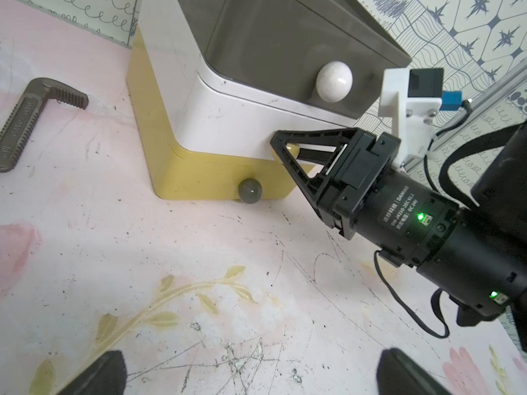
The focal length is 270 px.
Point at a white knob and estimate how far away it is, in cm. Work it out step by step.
Location: (335, 75)
Opposite edges: (316, 81), (352, 81)
Size in the image = 352 - 316 = 36 px
Actual size ~ 2.8 cm
Depth = focal length * actual size / size in the image = 270 * 2.8 / 36 = 21.0 cm
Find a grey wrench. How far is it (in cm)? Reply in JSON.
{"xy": [45, 88], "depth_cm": 27.8}
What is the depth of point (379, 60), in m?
0.24
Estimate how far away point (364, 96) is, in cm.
27.4
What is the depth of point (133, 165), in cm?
29.7
